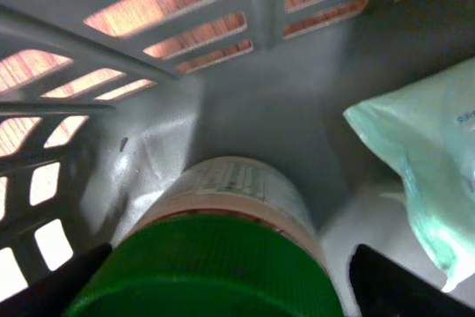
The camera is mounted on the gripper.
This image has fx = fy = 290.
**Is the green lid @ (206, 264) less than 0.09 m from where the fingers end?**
yes

